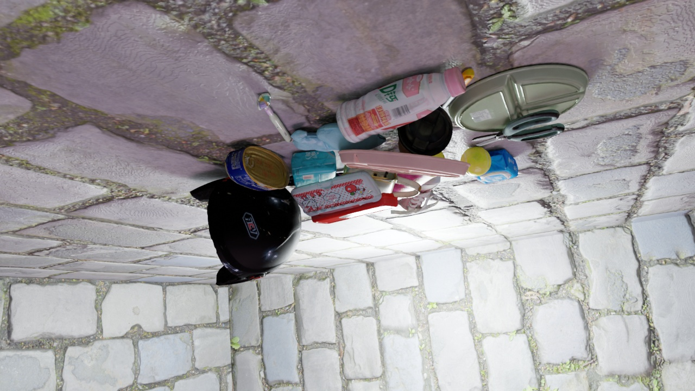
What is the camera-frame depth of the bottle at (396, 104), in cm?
75.9
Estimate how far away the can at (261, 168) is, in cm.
98.6
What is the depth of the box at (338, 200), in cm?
108.2
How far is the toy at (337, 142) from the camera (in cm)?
89.1
